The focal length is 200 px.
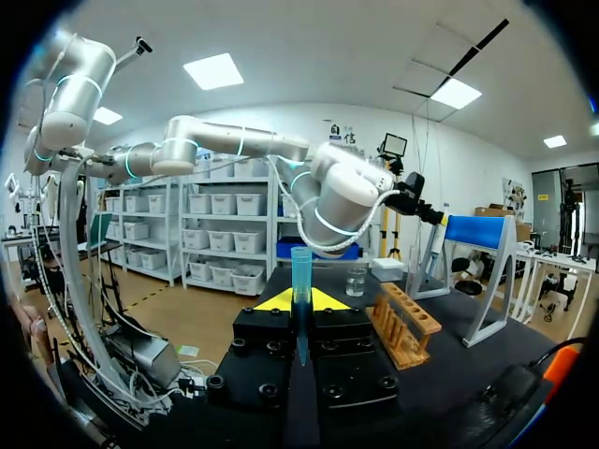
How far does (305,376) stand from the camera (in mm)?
246

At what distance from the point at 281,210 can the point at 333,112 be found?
5.381 feet

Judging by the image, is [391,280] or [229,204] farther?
[229,204]

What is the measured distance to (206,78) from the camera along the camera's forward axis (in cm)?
173.3

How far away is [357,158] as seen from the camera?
16.78 inches

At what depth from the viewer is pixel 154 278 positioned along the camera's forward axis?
7.217 feet

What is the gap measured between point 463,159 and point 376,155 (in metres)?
1.780

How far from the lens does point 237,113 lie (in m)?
2.587

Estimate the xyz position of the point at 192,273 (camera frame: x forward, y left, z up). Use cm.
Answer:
(218.0, 142.8, -71.1)

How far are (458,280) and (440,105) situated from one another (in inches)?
95.59

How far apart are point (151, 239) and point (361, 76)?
3683 millimetres

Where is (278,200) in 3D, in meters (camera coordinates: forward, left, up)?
(2.097, 0.268, 0.189)

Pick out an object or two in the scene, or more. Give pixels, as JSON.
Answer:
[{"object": "clear bluish test tube", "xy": [300, 267]}]

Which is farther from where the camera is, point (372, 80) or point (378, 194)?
point (372, 80)

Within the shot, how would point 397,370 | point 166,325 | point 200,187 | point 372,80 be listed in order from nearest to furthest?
1. point 397,370
2. point 166,325
3. point 372,80
4. point 200,187

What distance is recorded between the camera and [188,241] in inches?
82.21

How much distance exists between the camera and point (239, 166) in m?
2.083

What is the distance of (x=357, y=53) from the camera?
4.767ft
